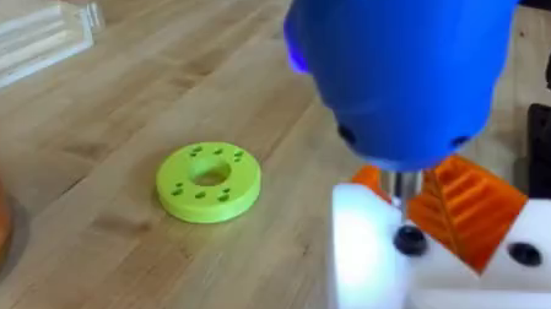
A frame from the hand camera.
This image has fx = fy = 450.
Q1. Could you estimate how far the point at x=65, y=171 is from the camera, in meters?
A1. 0.425

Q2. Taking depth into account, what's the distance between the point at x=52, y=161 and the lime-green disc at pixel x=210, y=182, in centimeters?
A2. 15.3

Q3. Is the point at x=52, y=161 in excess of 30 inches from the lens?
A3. no

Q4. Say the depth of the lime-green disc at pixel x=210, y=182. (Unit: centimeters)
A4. 41.0

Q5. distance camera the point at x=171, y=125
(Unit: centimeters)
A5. 48.6

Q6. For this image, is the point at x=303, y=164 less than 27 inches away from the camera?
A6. yes

